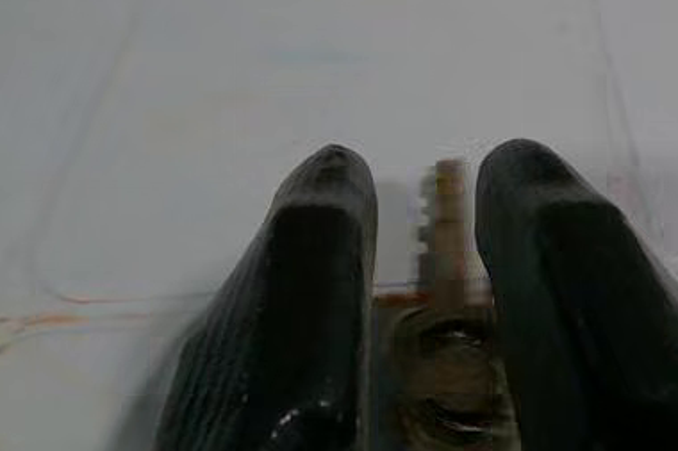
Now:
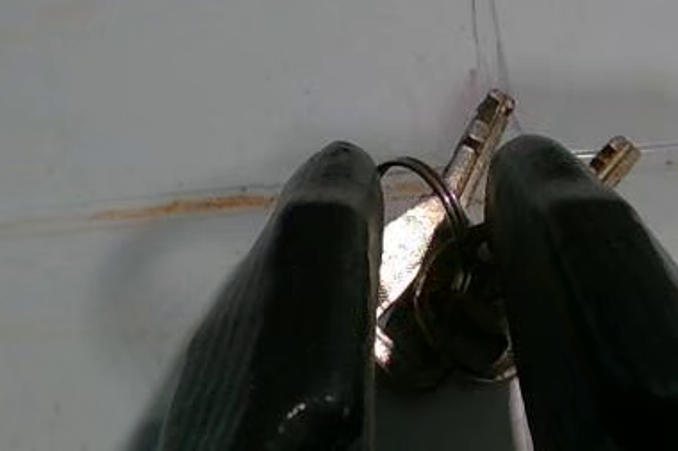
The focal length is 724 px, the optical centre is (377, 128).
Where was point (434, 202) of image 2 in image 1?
hidden
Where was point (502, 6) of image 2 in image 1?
[631, 111]
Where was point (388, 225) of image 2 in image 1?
hidden
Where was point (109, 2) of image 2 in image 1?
[270, 95]
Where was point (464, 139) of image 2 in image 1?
hidden
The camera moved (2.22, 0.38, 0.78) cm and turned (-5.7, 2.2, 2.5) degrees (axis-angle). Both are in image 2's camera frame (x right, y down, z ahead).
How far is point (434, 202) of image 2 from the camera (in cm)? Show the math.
In image 1: hidden, so can't triangulate
Estimated depth ≈ 11.6 cm
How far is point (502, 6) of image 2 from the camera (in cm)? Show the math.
In image 1: (631, 111)
Lens distortion: small
Without the rotation = (631, 111) rotated by (5.7, -2.2, -2.5) degrees = (600, 29)
Parallax in x = 600 - 502 = 98 px
Pixels from centre = 600 - 377 = 223 px
Depth = (focal length × move right - pixels from centre × move ahead) / parallax = (724 × 2.22 - 223 × 0.78) / 98 = (1607.28 - 173.94) / 98 = 1433.34 / 98 = 14.6 cm
